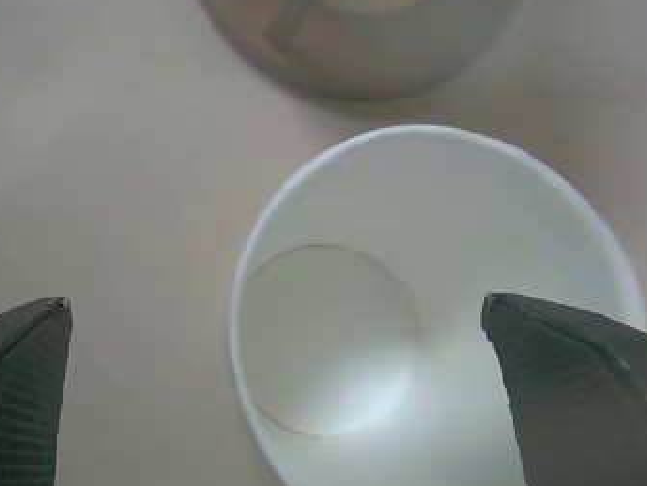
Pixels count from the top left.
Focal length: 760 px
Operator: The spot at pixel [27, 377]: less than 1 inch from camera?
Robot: No
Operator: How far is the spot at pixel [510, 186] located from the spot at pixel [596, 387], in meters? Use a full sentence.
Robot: The spot at pixel [510, 186] and the spot at pixel [596, 387] are 0.072 meters apart.
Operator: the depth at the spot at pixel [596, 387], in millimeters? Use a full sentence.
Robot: The depth of the spot at pixel [596, 387] is 81 millimeters.
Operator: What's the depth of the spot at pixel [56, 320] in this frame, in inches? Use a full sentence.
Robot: From the viewpoint of this photo, the spot at pixel [56, 320] is 3.6 inches away.
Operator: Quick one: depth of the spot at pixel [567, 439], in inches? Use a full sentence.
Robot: The estimated depth of the spot at pixel [567, 439] from the camera is 3.4 inches.
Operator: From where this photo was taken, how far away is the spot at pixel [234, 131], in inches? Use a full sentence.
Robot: The distance from the camera to the spot at pixel [234, 131] is 8.5 inches.
